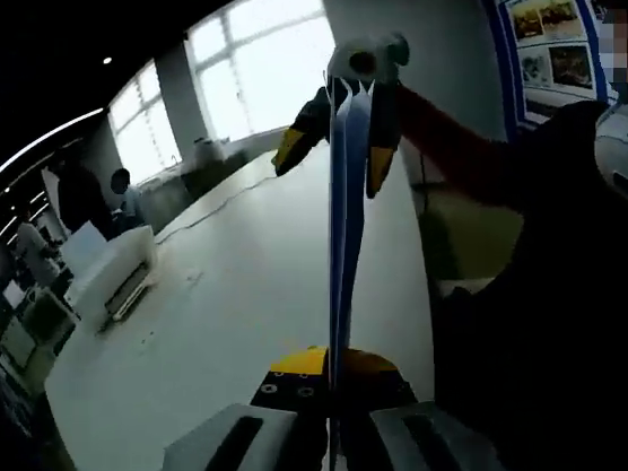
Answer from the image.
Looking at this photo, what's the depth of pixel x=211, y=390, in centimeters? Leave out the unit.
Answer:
30.6
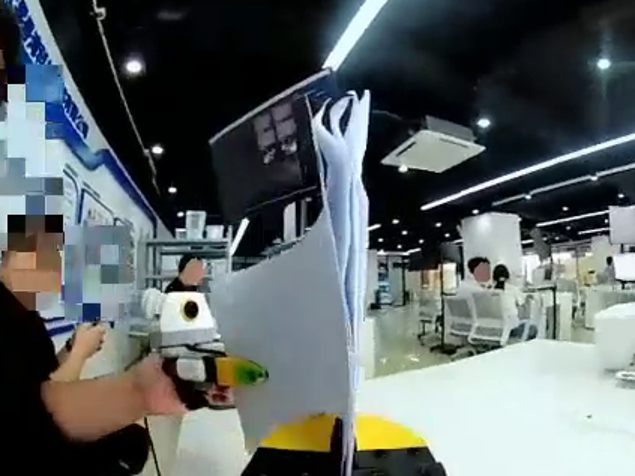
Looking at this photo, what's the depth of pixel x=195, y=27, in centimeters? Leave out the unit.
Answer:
199.9
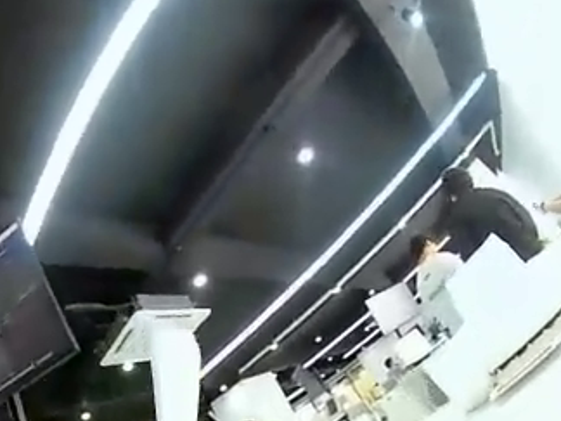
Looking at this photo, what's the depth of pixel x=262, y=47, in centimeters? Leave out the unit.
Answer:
251.9
